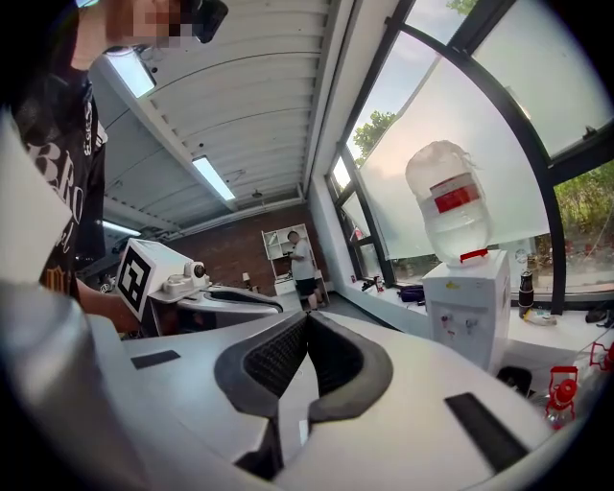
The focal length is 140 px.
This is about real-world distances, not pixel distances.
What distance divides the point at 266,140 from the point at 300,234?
2127 millimetres

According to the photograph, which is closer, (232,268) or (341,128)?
(341,128)

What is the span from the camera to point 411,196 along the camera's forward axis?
115.7cm

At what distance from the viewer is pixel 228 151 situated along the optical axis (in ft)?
5.965

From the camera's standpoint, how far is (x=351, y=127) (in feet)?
5.245

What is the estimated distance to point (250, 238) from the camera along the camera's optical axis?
3522 mm

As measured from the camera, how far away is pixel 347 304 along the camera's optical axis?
99.19 inches

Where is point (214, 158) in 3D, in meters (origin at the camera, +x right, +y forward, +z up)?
(-1.440, 1.815, 1.282)

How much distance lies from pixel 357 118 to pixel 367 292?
2.230m

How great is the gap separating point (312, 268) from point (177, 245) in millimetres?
3811

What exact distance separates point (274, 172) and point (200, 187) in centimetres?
145.9

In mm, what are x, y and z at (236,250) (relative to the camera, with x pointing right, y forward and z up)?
(-1833, 3466, -204)

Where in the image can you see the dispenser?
(467, 308)

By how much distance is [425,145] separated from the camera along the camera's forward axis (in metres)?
0.825

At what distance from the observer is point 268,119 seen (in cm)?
154.6

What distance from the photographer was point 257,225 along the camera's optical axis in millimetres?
3561

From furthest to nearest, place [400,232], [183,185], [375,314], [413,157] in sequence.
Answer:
[183,185] → [375,314] → [400,232] → [413,157]

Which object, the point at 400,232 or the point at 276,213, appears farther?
the point at 276,213
